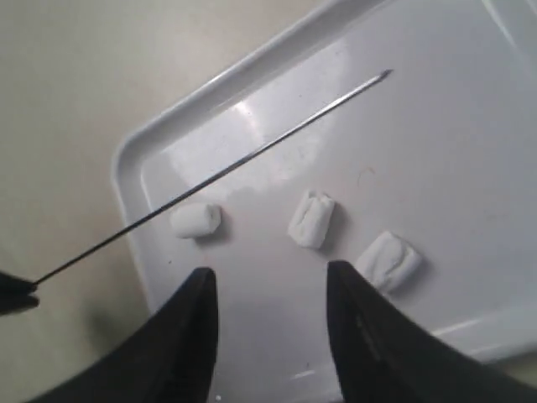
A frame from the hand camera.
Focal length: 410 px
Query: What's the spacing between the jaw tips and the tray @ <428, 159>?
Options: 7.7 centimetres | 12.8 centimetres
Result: 12.8 centimetres
